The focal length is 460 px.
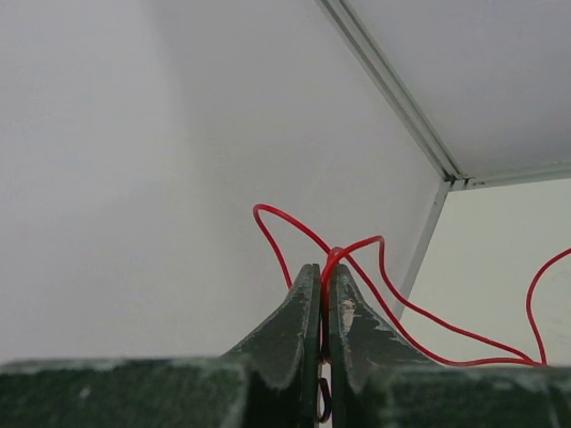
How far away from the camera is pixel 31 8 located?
45.8 cm

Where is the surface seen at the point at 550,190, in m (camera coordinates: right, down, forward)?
(0.406, -0.036, 0.667)

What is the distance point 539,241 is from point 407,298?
0.724 feet

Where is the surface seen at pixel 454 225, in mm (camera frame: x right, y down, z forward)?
(287, 20, 760)

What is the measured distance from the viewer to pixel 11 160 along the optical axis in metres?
0.437

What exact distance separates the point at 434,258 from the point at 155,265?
451 mm

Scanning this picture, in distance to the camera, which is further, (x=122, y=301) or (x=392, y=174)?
(x=392, y=174)

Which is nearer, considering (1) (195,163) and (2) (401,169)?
(1) (195,163)

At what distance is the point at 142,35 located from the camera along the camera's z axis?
523 millimetres

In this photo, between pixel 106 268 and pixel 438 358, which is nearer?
pixel 106 268

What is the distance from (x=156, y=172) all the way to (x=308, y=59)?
0.973ft

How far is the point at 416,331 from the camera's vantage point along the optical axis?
676 millimetres

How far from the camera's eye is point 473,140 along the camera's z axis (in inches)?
31.03

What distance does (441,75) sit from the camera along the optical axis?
71.7cm

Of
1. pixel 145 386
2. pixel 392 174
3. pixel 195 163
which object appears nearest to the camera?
pixel 145 386

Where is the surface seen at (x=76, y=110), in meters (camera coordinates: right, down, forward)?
(-0.204, -0.102, 0.474)

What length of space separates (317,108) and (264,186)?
157 millimetres

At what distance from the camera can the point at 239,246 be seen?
57.5 centimetres

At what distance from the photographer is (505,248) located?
65.7cm

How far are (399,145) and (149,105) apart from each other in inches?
17.40

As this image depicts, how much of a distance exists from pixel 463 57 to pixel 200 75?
0.392 m

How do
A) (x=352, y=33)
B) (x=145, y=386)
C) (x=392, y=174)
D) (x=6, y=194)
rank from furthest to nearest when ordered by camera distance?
(x=392, y=174) > (x=352, y=33) > (x=6, y=194) > (x=145, y=386)

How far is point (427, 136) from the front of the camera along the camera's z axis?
2.685 feet
